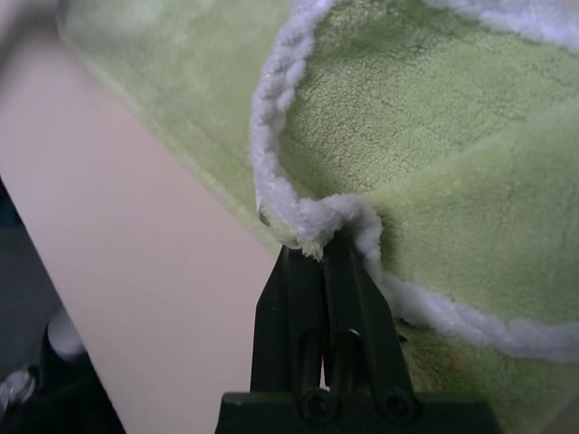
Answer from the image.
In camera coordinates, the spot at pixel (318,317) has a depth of 9 centimetres.
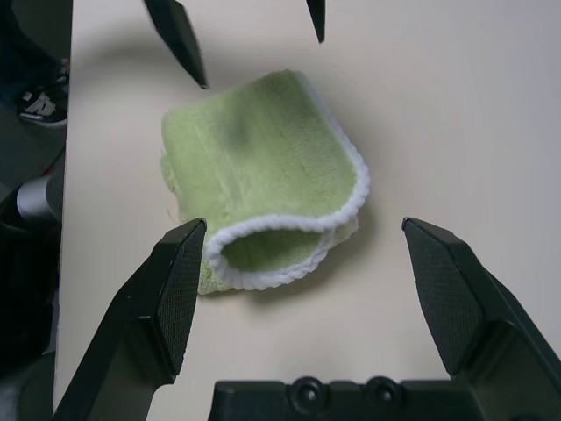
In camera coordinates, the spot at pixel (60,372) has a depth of 22 centimetres.
